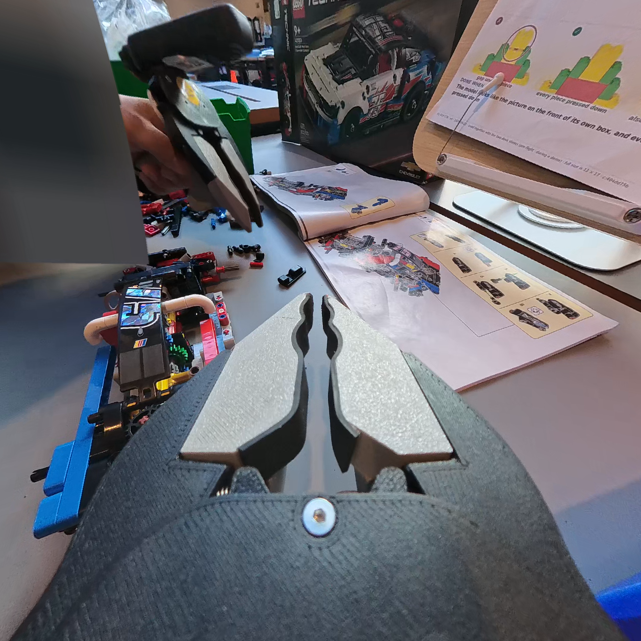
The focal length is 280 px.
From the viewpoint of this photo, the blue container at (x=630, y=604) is 7.2 centimetres away.
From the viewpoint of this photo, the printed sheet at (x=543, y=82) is 28.3 centimetres away.
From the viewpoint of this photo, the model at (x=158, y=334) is 15.8 centimetres away.
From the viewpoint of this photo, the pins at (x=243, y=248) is 34.5 centimetres away.
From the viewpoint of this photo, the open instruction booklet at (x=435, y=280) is 29.0 centimetres away.
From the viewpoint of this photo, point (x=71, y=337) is 25.0 centimetres away.
